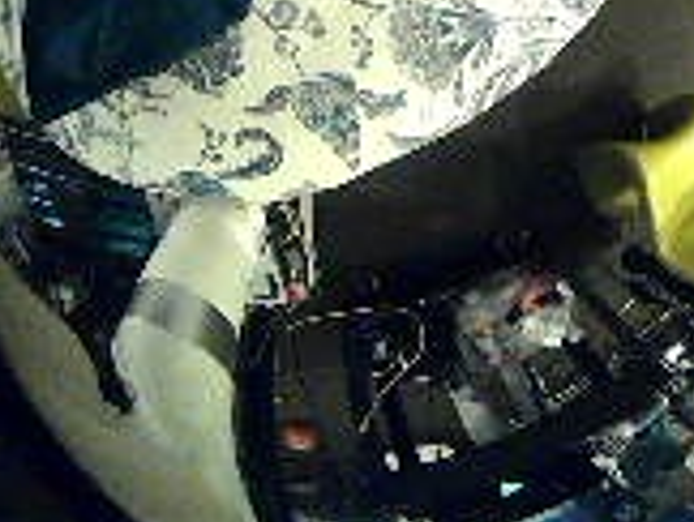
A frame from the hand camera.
Q: Checking: how far is the point at (x=541, y=323) from the point at (x=340, y=216) in inches?
A: 34.2 in
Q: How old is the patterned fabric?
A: The photo can't show how old the fabric is.
Q: How much farther than the point at (x=443, y=10) is the point at (x=661, y=66) from the camera in inches?
A: 25.2 in
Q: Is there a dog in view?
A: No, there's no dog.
Q: The point at (x=644, y=121) or the floral tablecloth at (x=434, y=14), farther from camera?
A: the point at (x=644, y=121)
Q: From the floral tablecloth at (x=434, y=14), how far is the point at (x=421, y=91) in inches?
A: 2.5 in
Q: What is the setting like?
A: It's a dim, cluttered spot with a dark compartmented tray or case full of small items beside a patterned cloth.
